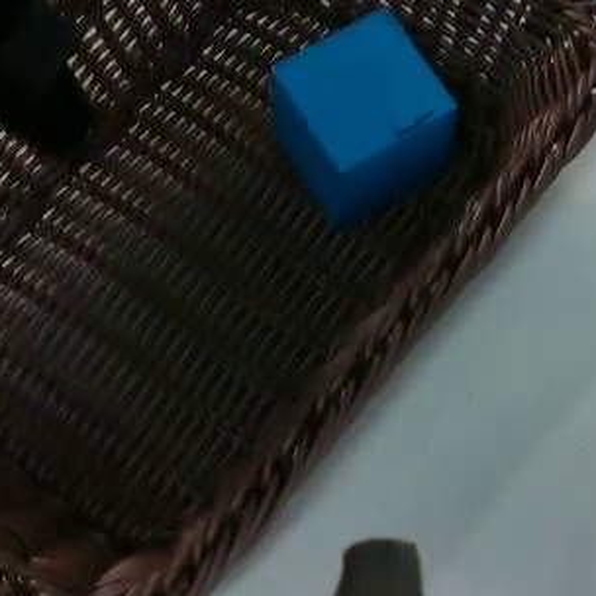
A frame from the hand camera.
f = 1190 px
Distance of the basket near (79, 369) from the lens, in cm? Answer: I'd say 44.6 cm.
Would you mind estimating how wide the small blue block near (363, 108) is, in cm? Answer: roughly 6.6 cm
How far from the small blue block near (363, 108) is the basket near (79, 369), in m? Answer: I get 0.143 m.
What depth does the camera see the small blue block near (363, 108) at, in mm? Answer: About 425 mm from the camera.
